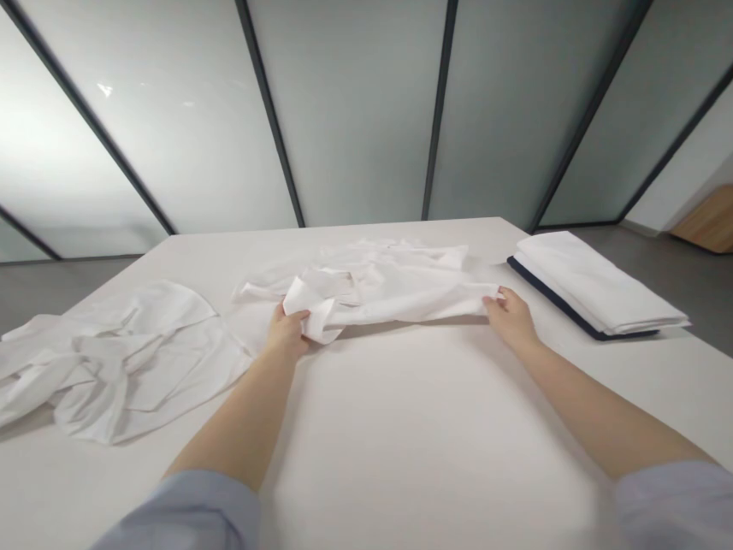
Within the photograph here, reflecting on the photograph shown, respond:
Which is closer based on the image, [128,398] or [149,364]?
[128,398]

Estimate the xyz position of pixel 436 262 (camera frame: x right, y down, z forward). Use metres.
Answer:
(0.179, -0.041, 0.676)

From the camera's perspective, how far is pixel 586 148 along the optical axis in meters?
1.816

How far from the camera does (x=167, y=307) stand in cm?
58.1

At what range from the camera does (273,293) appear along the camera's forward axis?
1.826 feet

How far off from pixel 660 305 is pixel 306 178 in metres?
1.949

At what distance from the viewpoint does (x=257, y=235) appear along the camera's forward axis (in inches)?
35.09

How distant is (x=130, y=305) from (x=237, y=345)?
33.2 centimetres

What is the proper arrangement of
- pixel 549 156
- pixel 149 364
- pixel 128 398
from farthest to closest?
pixel 549 156
pixel 149 364
pixel 128 398

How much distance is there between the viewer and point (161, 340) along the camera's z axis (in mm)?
487

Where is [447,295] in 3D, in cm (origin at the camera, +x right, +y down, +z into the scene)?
(14.5, 4.9, 47.3)

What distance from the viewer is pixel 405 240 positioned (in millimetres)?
827

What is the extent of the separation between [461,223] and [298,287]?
27.65 inches

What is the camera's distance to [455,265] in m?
0.619

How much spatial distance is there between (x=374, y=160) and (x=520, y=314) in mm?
1821

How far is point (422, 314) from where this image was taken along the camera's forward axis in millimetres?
472

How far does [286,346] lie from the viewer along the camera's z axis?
40.2 centimetres

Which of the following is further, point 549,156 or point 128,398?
point 549,156

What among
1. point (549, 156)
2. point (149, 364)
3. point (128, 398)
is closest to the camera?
point (128, 398)

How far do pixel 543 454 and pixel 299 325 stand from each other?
39.0 cm

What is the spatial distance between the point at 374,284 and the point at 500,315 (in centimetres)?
25.3

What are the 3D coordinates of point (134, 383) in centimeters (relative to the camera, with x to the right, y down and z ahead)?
(-35.9, 22.4, 41.9)
